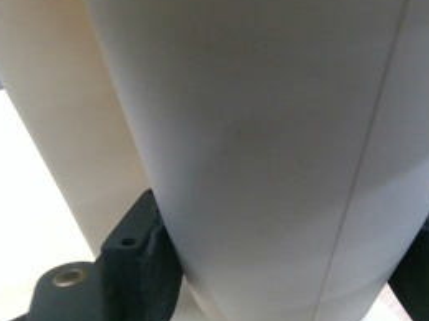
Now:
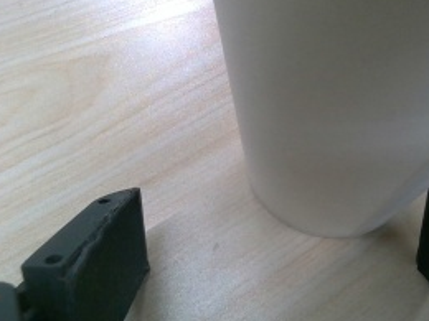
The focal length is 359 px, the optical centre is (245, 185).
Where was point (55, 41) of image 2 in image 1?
out of view
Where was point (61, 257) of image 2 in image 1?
on the gripper
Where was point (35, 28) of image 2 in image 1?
out of view
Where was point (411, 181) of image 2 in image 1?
moved
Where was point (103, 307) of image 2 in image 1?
on the gripper
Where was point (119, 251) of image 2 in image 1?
on the gripper
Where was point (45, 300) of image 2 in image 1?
on the gripper
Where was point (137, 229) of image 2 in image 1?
on the gripper
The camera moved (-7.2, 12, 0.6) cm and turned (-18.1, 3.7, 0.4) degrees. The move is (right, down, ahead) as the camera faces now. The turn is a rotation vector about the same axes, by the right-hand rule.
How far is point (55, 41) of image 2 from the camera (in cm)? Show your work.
In image 1: out of view, so can't triangulate
Depth ≈ 15.4 cm
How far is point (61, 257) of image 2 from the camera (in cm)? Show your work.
In image 1: it moves with the camera, so can't triangulate
Depth ≈ 6.2 cm
